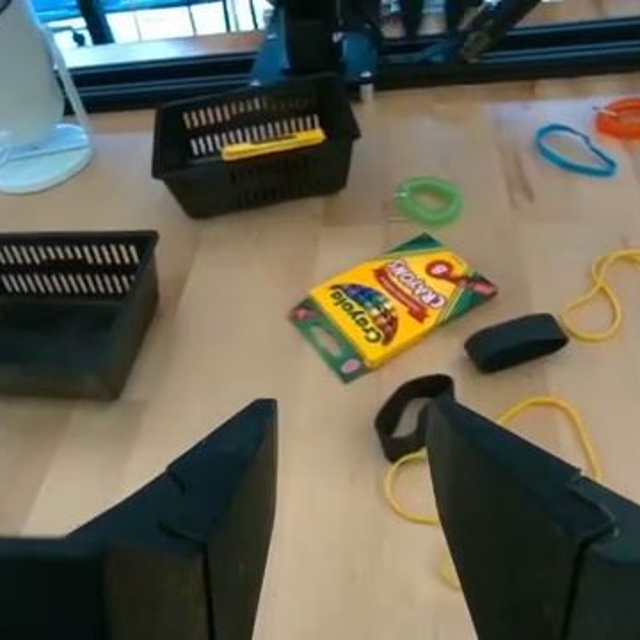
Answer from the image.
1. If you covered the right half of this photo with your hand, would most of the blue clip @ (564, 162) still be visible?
No
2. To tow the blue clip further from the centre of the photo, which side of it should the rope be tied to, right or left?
Right
